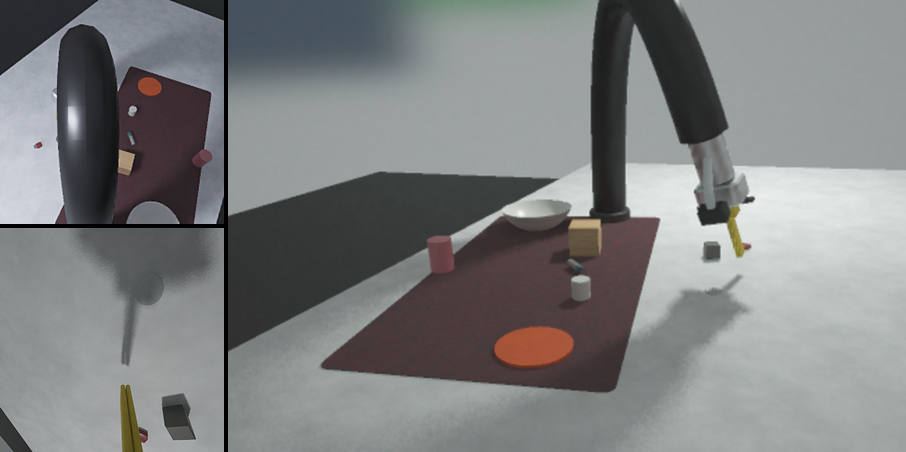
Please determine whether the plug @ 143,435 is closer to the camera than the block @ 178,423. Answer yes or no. No
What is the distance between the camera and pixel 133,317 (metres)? ~0.107 m
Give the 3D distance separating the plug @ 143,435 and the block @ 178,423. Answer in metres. ~0.078 m
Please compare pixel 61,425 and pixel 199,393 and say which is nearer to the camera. Pixel 199,393
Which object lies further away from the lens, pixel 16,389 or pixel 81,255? Pixel 16,389
